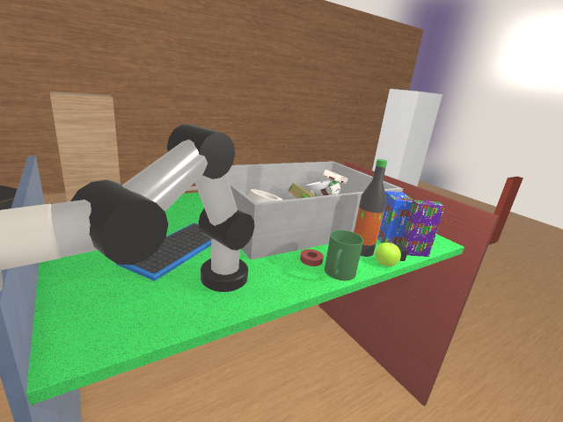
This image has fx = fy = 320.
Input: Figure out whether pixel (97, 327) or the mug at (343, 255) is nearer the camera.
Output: Pixel (97, 327)
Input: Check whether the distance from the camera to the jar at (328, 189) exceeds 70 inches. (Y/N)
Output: N
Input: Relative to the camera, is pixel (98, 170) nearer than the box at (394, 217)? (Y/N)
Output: N
